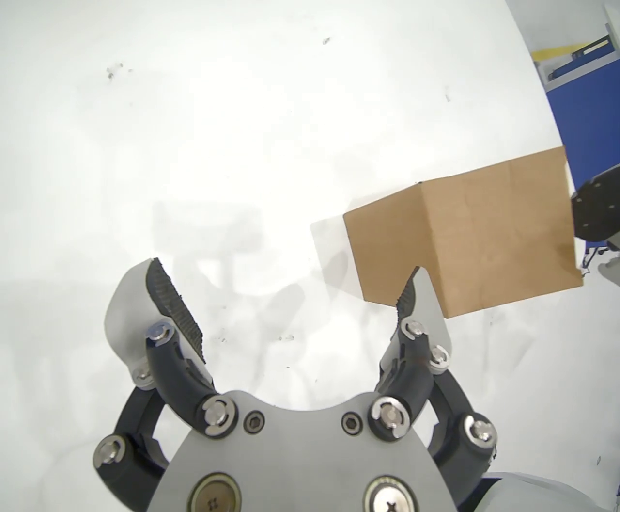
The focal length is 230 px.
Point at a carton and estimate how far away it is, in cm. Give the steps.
Pixel: (464, 246)
Endpoints: (451, 176), (483, 308)
Apparent size = sqrt((483 - 451)^2 + (308 - 176)^2) = 136 px
Real size ≈ 7.9 cm
Distance from the camera = focal length * real size / apparent size = 230 * 7.9 / 136 = 13.4 cm
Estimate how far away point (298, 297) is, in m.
0.184
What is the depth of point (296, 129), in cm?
18.7
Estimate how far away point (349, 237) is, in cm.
20.2
